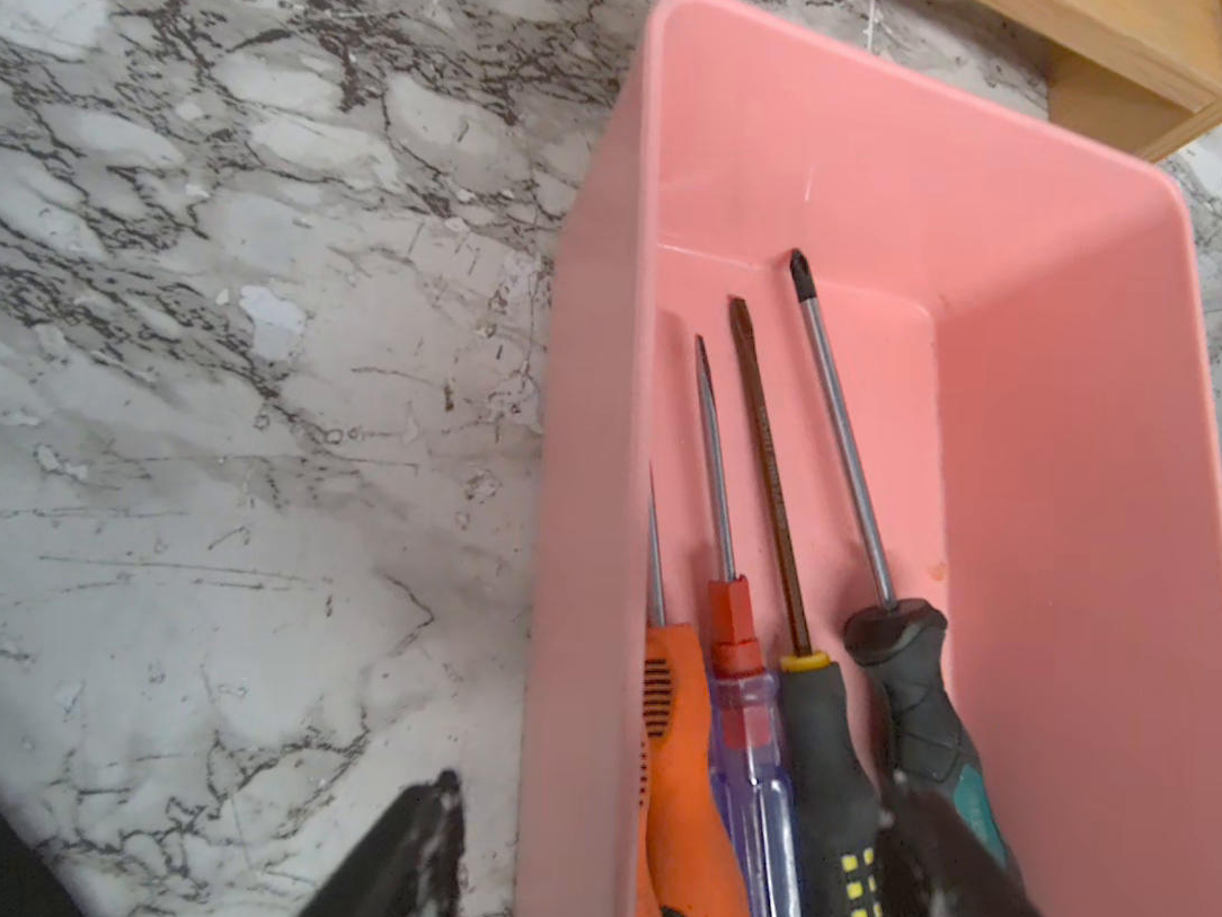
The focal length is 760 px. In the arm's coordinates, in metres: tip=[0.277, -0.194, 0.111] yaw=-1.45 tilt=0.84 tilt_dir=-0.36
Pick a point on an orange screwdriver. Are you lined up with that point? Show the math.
Orange screwdriver: at (691, 847)
Where the gripper would land if lowered vertically: (614, 792)
Gap right in the image ≈ 0.044 m
Gap up in the image ≈ -0.026 m
Image right, in the arm's axes = (cos(yaw), sin(yaw)) = (cos(-1.45), sin(-1.45)) = (0.121, -0.993)
Image up, in the arm's axes = (-sin(yaw), cos(yaw)) = (0.993, 0.121)
Move = gap right × image right + gap up × image up = 0.044 × (0.121, -0.993) + (-0.026) × (0.993, 0.121) = (-0.020, -0.047) m
New position = tip + move = (0.277, -0.194) + (-0.020, -0.047) = (0.257, -0.241) m
Distance to move = √((-0.020)² + (-0.047)²) = 0.051 m
Lined up (within 0.02 m)? 0.051 ≥ 0.02, so no
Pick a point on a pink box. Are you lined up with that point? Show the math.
Pink box: at (999, 246)
Where the gripper would land if lowered vertically: (614, 792)
Gap right in the image ≈ 0.134 m
Gap up in the image ≈ 0.120 m
Image right, in the arm's axes = (cos(yaw), sin(yaw)) = (cos(-1.45), sin(-1.45)) = (0.121, -0.993)
Image up, in the arm's axes = (-sin(yaw), cos(yaw)) = (0.993, 0.121)
Move = gap right × image right + gap up × image up = 0.134 × (0.121, -0.993) + 0.120 × (0.993, 0.121) = (0.135, -0.119) m
New position = tip + move = (0.277, -0.194) + (0.135, -0.119) = (0.412, -0.313) m
Distance to move = √(0.135² + (-0.119)²) = 0.180 m
Lined up (within 0.02 m)? 0.180 ≥ 0.02, so no
